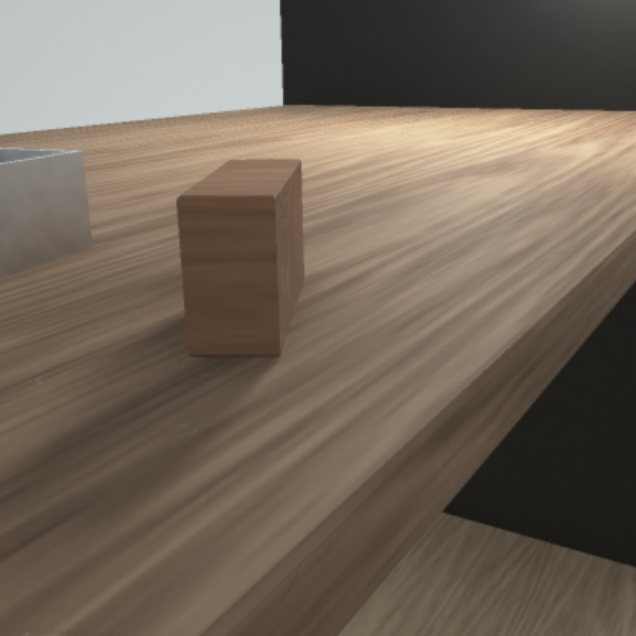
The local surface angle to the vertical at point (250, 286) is 0 deg.
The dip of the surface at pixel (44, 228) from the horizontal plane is 90 deg.
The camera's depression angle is 18 deg.
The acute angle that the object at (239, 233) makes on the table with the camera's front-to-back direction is 4 deg.
